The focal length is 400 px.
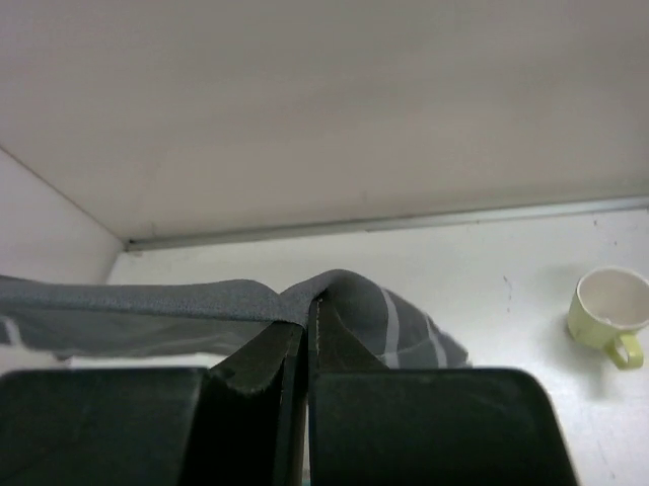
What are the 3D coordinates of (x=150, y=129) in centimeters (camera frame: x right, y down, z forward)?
(-29.4, -19.6, 66.5)

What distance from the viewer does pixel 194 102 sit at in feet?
2.007

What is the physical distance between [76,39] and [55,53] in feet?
0.162

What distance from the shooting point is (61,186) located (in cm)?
82.8

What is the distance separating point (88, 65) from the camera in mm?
577

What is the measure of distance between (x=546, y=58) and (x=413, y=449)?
1.951ft

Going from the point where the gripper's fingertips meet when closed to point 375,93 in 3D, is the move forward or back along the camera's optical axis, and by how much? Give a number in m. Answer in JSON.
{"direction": "forward", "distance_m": 0.417}

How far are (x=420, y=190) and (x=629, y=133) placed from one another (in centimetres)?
31.3

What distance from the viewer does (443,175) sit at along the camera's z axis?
0.681 meters

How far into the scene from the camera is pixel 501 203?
716 millimetres

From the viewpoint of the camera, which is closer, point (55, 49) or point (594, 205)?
point (55, 49)

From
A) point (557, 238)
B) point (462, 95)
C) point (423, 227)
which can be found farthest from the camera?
point (423, 227)

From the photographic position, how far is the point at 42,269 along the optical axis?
80.0 cm

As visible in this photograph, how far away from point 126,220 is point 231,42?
0.541m

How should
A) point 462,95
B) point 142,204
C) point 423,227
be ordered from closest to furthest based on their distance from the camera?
point 462,95 → point 423,227 → point 142,204

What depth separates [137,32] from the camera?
529mm

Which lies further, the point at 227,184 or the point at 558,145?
the point at 227,184

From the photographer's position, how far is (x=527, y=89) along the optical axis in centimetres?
53.4

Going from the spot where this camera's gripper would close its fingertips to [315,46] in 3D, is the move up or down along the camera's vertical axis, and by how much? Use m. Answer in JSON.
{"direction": "up", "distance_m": 0.279}

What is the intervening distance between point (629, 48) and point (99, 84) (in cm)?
72.0

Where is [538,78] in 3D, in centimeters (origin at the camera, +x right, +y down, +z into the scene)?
(27.9, -22.0, 52.0)

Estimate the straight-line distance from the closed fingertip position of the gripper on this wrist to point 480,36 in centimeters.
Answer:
47.5

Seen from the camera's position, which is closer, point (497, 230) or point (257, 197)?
point (497, 230)

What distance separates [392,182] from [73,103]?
21.37 inches

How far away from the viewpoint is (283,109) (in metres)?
0.606

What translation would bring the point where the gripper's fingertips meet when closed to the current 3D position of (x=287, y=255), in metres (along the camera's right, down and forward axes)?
(-0.072, 0.000, 0.646)

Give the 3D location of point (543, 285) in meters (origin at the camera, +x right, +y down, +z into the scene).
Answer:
(0.336, 0.061, 0.617)
